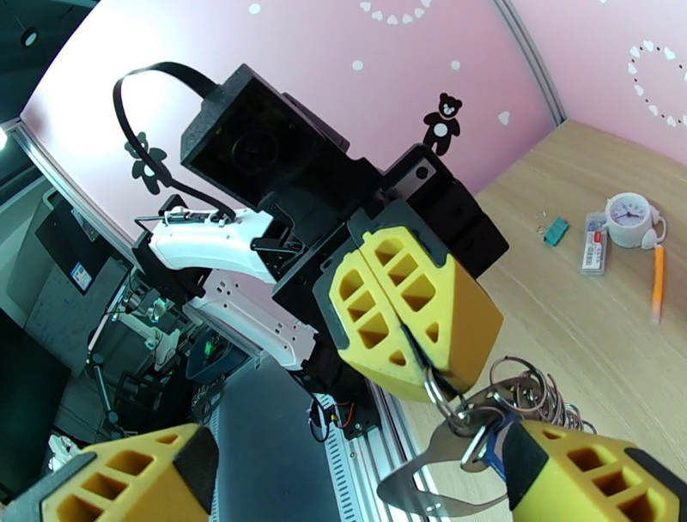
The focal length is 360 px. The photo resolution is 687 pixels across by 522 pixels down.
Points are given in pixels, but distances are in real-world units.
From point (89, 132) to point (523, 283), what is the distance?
951 millimetres

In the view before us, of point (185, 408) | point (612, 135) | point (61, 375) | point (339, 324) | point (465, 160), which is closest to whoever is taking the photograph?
point (339, 324)

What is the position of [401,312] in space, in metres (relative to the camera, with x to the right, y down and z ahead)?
(0.014, 0.013, 0.112)

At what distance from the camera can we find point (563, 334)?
0.45 meters

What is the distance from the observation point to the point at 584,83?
603mm

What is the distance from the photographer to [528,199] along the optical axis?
671mm

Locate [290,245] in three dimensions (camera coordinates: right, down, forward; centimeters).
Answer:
(-5.0, -1.9, 27.3)

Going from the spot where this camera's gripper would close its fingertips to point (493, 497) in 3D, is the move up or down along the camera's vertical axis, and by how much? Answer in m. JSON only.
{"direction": "down", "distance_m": 0.236}

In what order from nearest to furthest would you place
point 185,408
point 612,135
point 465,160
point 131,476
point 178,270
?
point 131,476 → point 178,270 → point 612,135 → point 465,160 → point 185,408

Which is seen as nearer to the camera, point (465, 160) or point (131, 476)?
point (131, 476)

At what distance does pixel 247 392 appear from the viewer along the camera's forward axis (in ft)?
2.76

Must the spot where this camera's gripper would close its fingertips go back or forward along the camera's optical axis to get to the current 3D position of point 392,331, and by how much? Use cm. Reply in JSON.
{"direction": "forward", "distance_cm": 2.1}

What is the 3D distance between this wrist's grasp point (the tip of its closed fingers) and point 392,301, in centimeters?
4.8

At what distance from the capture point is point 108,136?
616 mm

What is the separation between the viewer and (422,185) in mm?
160

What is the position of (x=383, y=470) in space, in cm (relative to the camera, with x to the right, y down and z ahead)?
(4.1, 30.4, 48.7)

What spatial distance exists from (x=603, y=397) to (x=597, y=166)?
1.566ft

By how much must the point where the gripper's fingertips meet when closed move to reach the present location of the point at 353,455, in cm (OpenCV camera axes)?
(-0.7, 25.4, 44.7)

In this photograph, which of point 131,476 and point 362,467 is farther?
point 362,467

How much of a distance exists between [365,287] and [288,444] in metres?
0.63

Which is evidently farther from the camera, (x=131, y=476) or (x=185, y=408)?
(x=185, y=408)

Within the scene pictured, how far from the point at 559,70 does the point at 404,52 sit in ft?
1.27

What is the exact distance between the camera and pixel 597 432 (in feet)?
1.07

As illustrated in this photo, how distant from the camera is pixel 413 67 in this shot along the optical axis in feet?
2.31

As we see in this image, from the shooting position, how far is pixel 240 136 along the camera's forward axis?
115 mm

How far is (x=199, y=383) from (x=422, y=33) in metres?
1.12

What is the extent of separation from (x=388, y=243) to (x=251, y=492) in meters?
0.69
